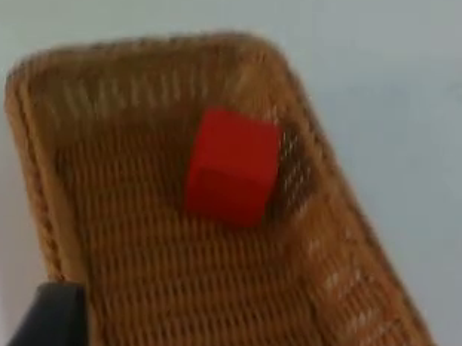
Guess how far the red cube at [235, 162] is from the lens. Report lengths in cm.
The red cube at [235, 162] sits about 54.2 cm away.
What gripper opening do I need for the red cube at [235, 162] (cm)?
The red cube at [235, 162]: about 5.0 cm.
